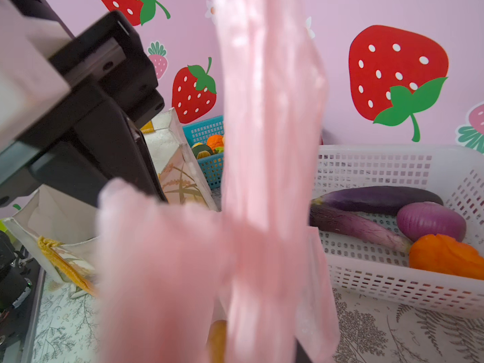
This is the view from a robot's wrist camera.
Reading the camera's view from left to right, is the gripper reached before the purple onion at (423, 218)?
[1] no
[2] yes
[2]
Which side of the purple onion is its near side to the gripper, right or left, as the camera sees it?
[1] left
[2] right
[1]
